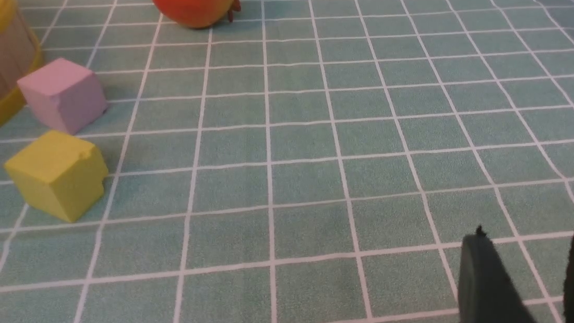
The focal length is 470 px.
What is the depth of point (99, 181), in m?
0.288
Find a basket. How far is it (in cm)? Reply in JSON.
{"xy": [22, 60], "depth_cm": 35.2}
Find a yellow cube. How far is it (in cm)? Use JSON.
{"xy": [56, 169], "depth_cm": 26.3}
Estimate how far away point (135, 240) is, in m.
0.272
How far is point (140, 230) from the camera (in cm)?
27.7
